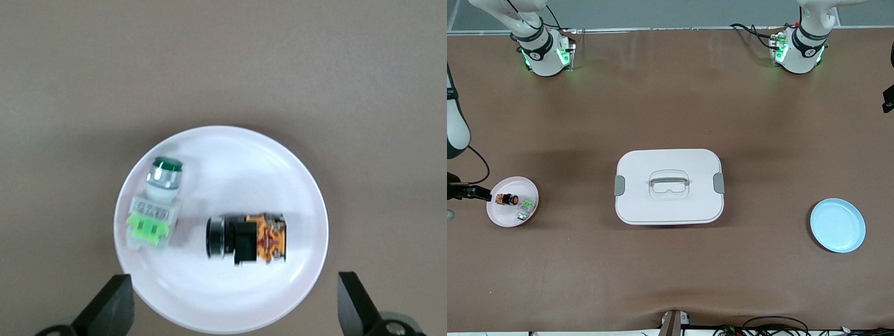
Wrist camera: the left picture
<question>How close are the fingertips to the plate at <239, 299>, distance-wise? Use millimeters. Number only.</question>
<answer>178</answer>
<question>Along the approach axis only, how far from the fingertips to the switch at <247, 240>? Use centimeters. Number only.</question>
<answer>12.1</answer>
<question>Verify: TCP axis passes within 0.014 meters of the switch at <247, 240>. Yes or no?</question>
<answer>No.</answer>
